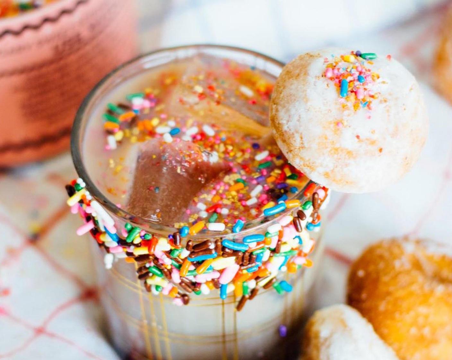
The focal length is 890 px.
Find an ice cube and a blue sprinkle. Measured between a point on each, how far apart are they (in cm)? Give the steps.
Ice cube: pixel (170, 179), depth ≈ 28.6 cm
Blue sprinkle: pixel (203, 257), depth ≈ 26.7 cm
Offset in the image plane ≈ 2.6 cm
Depth offset = 28.6 − 26.7 = 1.9 cm
Distance = √(offset in the image plane² + depth offset²) = √(2.6² + 1.9²) = 3.2 cm
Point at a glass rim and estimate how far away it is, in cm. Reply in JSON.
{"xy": [99, 194], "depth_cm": 27.7}
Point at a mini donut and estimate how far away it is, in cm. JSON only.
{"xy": [348, 119], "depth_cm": 25.7}
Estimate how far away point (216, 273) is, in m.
0.274
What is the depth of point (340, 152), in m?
0.257
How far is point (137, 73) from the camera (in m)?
0.331
